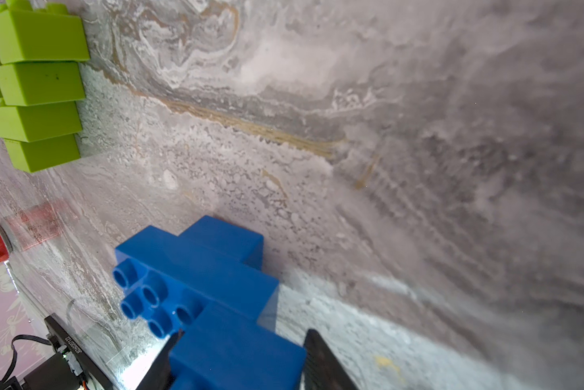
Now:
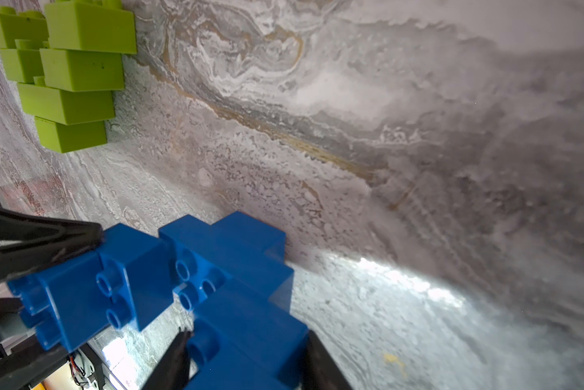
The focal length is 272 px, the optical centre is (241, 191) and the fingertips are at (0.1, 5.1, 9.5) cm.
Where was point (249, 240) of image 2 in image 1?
[222, 248]
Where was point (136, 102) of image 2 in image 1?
[98, 111]
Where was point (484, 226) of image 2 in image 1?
[463, 193]
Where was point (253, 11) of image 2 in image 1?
out of view
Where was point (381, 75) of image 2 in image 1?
[321, 32]
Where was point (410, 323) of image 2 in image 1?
[399, 319]
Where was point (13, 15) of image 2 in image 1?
out of view
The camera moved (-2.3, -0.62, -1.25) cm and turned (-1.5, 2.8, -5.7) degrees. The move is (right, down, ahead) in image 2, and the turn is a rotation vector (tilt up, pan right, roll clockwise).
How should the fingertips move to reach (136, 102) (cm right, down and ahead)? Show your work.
In image 1: (98, 111)
Lens distortion: small
Without the rotation = (98, 111) rotated by (1.5, -2.8, 5.7) degrees = (89, 86)
Parallax in x = 89 - 136 = -47 px
Pixels from centre = 89 - 241 = -152 px
Depth = (focal length * move right - pixels from centre * move ahead) / parallax = (272 * (-2.3) - (-152) * (-1.25)) / (-47) = (-625.6 - 190) / (-47) = -815.6 / (-47) = 17.4 cm
Right of the camera ~ -6.7 cm
Down from the camera ~ -5.3 cm
Offset = (right, down, depth) - fingertips = (-6.7, -5.3, 17.4) - (0.1, 5.1, 9.5) = (-6.8, -10.4, 7.9) cm
If I closed now, would that point be between the fingertips? no
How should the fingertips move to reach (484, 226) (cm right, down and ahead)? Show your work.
In image 1: (463, 193)
Lens distortion: small
Without the rotation = (463, 193) rotated by (1.5, -2.8, 5.7) degrees = (441, 207)
Parallax in x = 441 - 484 = -43 px
Pixels from centre = 441 - 241 = 200 px
Depth = (focal length * move right - pixels from centre * move ahead) / parallax = (272 * (-2.3) - 200 * (-1.25)) / (-43) = (-625.6 - (-250)) / (-43) = -375.6 / (-43) = 8.7 cm
Right of the camera = (x - centre x) * depth / focal length = (484 - 241) * 8.7 / 272 = 7.8 cm
Down from the camera = (y - centre y) * depth / focal length = (226 - 191) * 8.7 / 272 = 1.1 cm
Offset = (right, down, depth) - fingertips = (7.8, 1.1, 8.7) - (0.1, 5.1, 9.5) = (7.7, -4.0, -0.8) cm
If I closed now, would that point be between the fingertips? no
